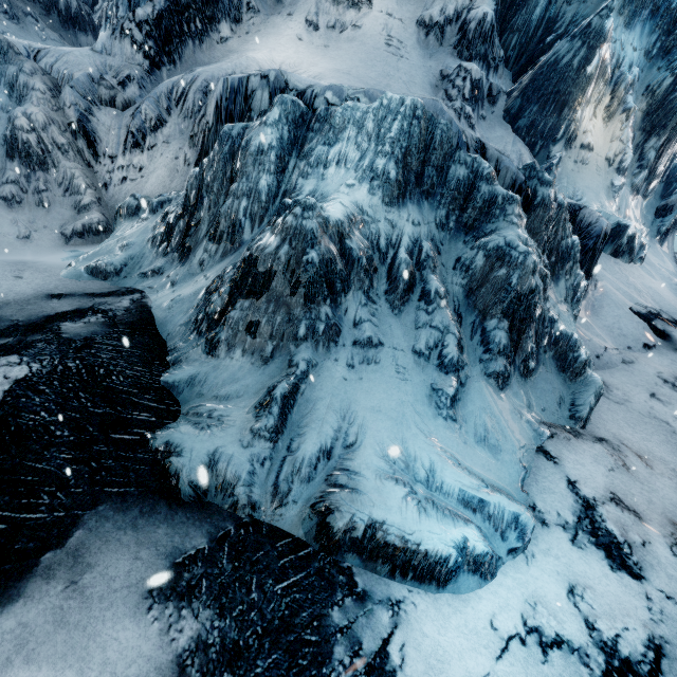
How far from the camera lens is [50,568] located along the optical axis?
3529 mm

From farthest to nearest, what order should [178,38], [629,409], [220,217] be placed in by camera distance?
[178,38]
[629,409]
[220,217]

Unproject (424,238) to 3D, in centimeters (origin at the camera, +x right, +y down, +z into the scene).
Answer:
(187, -217, 736)

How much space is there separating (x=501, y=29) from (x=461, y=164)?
15.7 metres

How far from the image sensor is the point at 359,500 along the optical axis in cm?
450

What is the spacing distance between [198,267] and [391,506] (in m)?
6.70

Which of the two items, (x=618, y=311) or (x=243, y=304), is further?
(x=618, y=311)

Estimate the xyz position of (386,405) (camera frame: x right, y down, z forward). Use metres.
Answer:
(0.82, 1.15, 5.80)

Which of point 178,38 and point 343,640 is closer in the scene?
point 343,640

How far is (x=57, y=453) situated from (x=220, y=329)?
9.37ft

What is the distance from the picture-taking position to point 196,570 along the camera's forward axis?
3.84 metres

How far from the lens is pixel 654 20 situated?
16.0 metres

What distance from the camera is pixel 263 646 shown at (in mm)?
3352

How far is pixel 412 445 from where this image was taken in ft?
17.8

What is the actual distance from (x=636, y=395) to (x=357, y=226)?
8.66 m

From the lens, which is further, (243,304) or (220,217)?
(220,217)

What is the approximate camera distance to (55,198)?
996cm

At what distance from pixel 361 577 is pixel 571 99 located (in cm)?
2003

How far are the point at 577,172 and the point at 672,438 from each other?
13.6 meters

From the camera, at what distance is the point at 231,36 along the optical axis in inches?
544

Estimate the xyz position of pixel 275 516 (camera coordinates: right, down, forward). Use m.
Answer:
(-0.87, 2.47, 4.69)

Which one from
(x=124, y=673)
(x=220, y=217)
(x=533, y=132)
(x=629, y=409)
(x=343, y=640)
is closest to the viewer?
(x=124, y=673)

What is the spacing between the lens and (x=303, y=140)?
801cm
